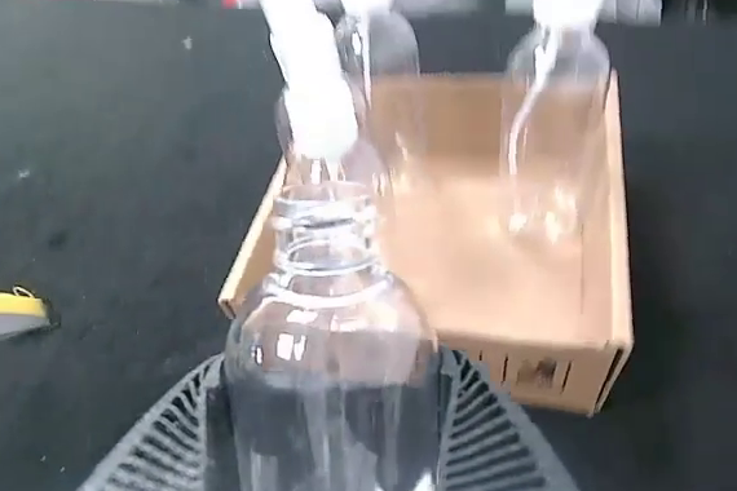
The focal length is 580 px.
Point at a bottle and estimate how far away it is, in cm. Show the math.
Position in the image: (559, 63)
Opposite edges: (503, 96), (603, 108)
Size in the image = sqrt((603 - 503)**2 + (108 - 96)**2) = 101 px
Real size ~ 4.1 cm
Distance = focal length * real size / size in the image = 580 * 4.1 / 101 = 23.5 cm
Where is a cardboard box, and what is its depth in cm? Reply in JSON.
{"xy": [542, 315], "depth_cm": 26.1}
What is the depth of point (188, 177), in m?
0.358
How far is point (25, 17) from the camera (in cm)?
52.6
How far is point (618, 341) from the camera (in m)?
0.194
